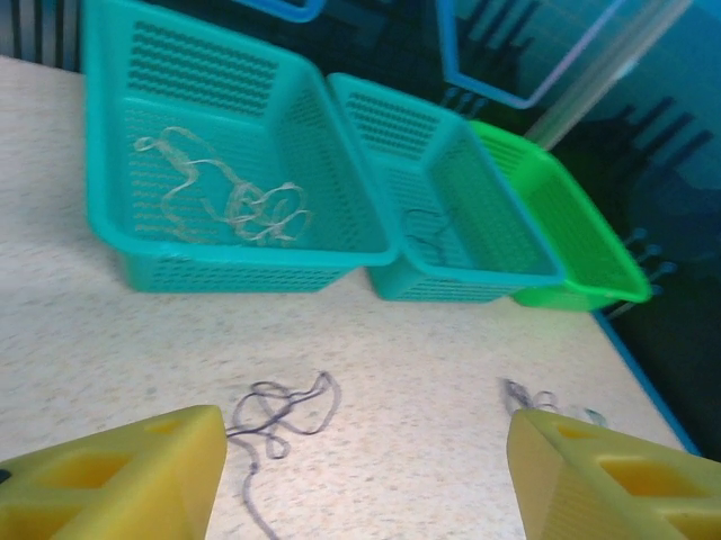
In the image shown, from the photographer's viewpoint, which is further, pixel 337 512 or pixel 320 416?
pixel 320 416

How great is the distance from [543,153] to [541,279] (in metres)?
0.44

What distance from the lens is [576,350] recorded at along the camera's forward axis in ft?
2.18

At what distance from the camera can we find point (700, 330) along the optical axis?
26.58 inches

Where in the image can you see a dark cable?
(276,411)

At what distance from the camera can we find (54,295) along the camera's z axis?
0.34 m

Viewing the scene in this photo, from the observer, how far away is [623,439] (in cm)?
7.5

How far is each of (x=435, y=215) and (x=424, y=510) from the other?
43.4cm

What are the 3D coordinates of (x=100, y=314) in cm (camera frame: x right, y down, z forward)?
(-21.1, 3.7, 35.4)

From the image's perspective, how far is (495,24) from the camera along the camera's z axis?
656 mm

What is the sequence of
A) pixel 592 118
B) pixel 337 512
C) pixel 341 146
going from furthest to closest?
pixel 592 118, pixel 341 146, pixel 337 512

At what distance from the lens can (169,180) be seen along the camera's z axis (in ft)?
1.54

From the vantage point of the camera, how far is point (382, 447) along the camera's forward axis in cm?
40.3

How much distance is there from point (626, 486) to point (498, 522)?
0.41 metres

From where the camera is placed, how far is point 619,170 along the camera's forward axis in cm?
78.0

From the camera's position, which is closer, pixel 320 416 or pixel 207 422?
pixel 207 422

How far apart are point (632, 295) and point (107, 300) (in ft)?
2.24

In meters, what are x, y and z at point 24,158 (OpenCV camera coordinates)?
(-0.315, -0.104, 0.406)
